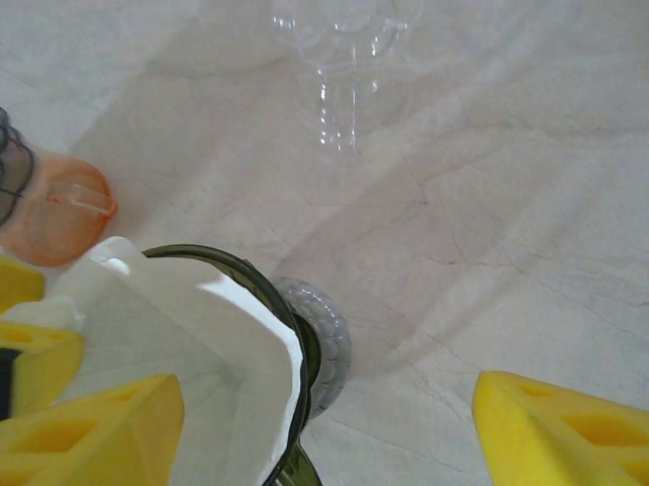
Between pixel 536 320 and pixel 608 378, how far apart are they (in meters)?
0.059

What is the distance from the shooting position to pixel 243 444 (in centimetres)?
13.4

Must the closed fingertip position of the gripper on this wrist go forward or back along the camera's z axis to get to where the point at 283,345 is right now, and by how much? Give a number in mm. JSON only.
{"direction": "forward", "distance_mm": 47}

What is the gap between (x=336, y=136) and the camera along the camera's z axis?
0.356 meters

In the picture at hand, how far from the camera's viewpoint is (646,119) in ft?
1.049

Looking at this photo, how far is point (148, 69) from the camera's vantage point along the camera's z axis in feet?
1.331

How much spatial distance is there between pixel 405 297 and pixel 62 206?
27.8 centimetres

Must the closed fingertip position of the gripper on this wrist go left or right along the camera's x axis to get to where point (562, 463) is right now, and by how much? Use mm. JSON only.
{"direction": "right", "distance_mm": 36}

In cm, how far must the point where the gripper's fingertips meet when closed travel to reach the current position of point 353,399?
22.5

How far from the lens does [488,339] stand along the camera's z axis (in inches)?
11.70

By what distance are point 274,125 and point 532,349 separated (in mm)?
284

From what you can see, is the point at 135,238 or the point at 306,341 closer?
the point at 306,341

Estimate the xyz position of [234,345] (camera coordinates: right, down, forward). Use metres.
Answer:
(-0.031, 0.037, 0.144)

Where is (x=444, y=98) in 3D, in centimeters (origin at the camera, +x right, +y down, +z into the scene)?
(11.0, -12.9, 35.0)

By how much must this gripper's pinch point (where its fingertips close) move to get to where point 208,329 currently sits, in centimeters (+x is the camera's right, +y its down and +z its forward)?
(-4.3, -0.4, 5.4)

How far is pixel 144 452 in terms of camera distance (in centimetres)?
7.6

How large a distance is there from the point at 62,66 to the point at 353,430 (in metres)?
0.466

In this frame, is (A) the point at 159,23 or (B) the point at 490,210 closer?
(B) the point at 490,210

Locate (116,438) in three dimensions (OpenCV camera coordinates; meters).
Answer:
(-0.034, 0.033, 0.066)

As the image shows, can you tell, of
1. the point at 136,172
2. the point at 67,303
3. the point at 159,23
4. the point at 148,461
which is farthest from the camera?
the point at 159,23

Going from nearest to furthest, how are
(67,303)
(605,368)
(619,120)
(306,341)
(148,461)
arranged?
(148,461)
(67,303)
(306,341)
(605,368)
(619,120)

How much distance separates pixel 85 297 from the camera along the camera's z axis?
155 millimetres

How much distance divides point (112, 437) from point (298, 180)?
29.9 centimetres

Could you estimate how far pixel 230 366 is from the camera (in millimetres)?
143

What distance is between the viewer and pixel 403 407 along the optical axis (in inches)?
11.58

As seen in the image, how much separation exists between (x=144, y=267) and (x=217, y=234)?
204 millimetres
